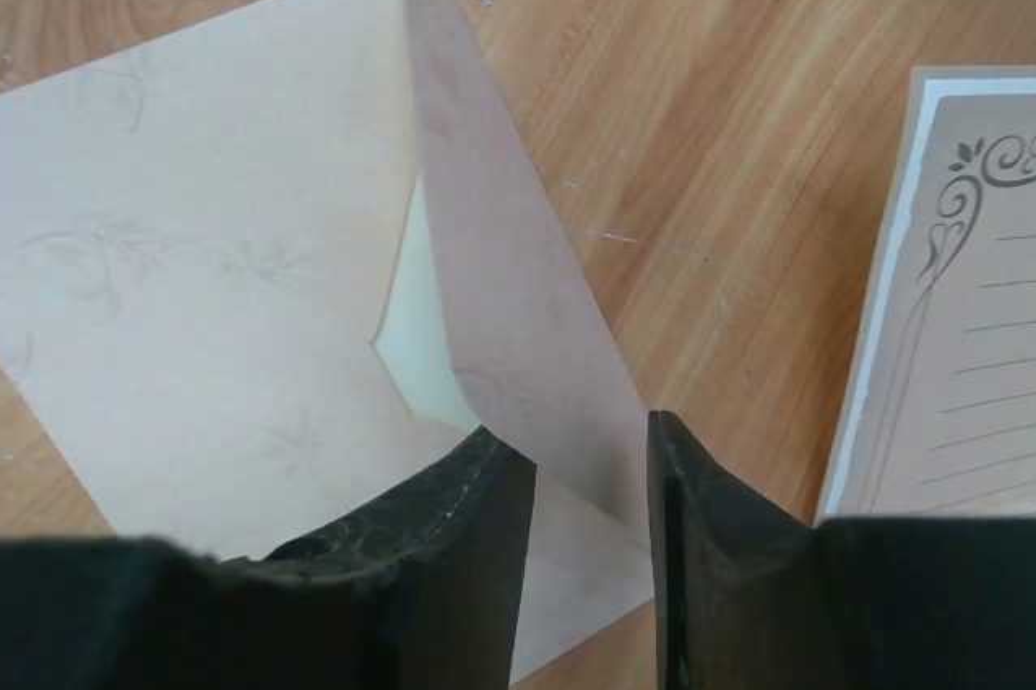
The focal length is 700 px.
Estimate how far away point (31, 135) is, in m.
0.131
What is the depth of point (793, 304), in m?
0.183
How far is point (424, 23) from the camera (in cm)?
14.9
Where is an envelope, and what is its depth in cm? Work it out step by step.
Pixel: (257, 270)
Edge pixels: (73, 469), (566, 242)
Apparent size = √((566 − 73)² + (469 − 242)²) = 543 px
Actual size ≈ 11.2 cm
Distance = focal length × actual size ÷ apparent size = 700 × 11.2 ÷ 543 = 14.4 cm
